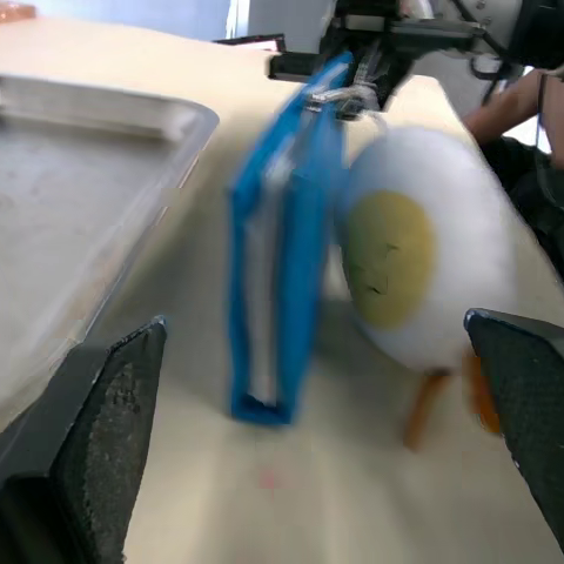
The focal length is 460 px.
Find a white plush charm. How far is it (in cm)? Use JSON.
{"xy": [423, 216], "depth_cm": 14.8}
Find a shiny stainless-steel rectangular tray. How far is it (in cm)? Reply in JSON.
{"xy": [34, 182], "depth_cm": 26.5}
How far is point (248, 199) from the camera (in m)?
0.110
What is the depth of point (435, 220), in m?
0.146
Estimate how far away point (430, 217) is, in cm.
14.7
